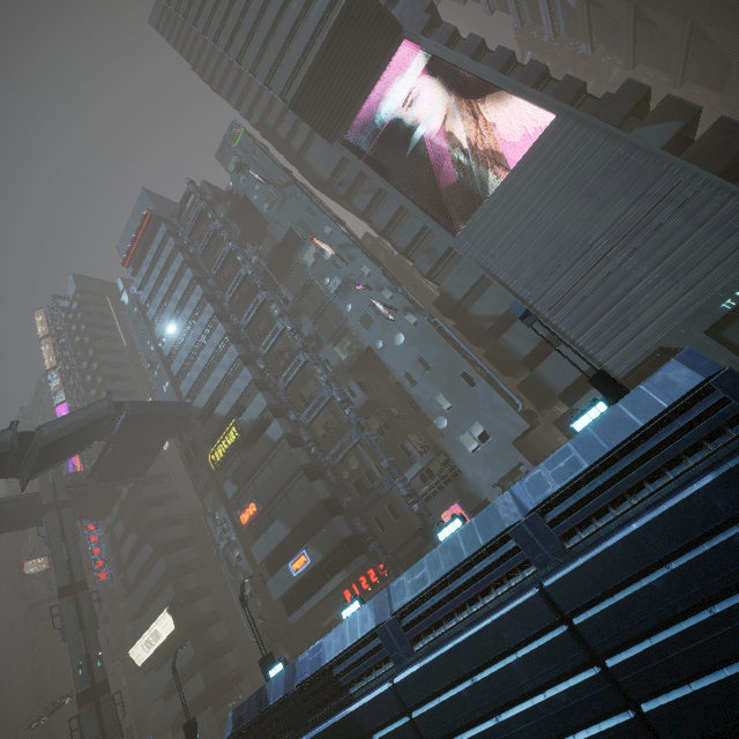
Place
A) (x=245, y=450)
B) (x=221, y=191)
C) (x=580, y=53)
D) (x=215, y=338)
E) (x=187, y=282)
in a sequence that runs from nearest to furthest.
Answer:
(x=245, y=450) < (x=215, y=338) < (x=187, y=282) < (x=221, y=191) < (x=580, y=53)

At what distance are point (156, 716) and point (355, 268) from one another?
51.0 meters

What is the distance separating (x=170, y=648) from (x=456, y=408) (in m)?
43.3

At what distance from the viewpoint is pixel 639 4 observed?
119ft

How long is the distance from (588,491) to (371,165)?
49.5 m

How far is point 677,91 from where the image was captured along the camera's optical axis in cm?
6456

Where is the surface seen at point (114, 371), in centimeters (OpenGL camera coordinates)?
(-3835, -26, -5566)

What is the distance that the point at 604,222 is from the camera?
18.9 meters

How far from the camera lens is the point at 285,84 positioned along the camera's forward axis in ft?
97.7

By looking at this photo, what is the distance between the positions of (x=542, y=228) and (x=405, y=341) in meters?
11.0

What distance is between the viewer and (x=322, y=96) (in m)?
28.9

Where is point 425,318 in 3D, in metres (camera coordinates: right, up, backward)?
(3.95, 3.62, -26.03)

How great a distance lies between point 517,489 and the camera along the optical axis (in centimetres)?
1084

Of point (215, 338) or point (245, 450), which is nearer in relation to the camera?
point (245, 450)

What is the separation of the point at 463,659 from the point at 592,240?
19.4 metres

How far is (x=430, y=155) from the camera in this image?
4203 centimetres

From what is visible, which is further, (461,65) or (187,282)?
(187,282)

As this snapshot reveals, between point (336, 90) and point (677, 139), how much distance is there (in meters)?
23.0

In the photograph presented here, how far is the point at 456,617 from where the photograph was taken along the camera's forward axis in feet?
36.1

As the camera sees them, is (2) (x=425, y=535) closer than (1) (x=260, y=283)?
Yes

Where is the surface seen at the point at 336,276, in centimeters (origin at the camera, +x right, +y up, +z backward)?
(-272, 768, -3052)

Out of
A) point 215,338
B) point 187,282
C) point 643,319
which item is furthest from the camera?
point 187,282

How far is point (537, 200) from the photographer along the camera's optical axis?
20.8 meters
